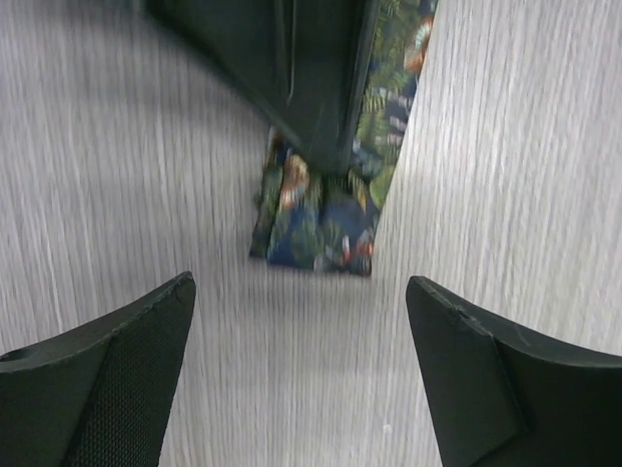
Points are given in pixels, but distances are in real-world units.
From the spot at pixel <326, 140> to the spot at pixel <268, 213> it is 37 mm.
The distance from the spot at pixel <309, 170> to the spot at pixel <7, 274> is 143 mm.
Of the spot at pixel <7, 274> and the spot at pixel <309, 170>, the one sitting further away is the spot at pixel <7, 274>.
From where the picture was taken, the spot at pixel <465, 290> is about 183 mm away.
